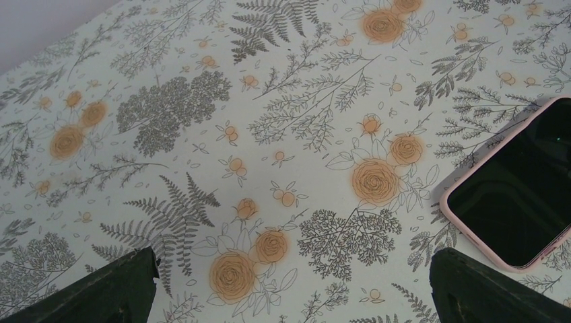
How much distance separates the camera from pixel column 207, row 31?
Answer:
Measured from the camera, pixel column 207, row 31 is 34.1 centimeters away.
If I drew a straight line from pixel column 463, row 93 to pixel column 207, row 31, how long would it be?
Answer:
The segment joining pixel column 463, row 93 and pixel column 207, row 31 has a length of 28.2 centimeters.
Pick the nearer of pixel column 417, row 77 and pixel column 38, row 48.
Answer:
Weighing pixel column 417, row 77 against pixel column 38, row 48 for camera distance, the nearer is pixel column 417, row 77.
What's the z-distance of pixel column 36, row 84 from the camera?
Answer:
Pixel column 36, row 84 has a depth from the camera of 35.1 centimeters.
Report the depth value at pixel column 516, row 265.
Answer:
The distance from the camera to pixel column 516, row 265 is 20.9 centimeters.
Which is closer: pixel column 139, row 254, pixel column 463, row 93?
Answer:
Between pixel column 139, row 254 and pixel column 463, row 93, the one closer to the camera is pixel column 139, row 254.
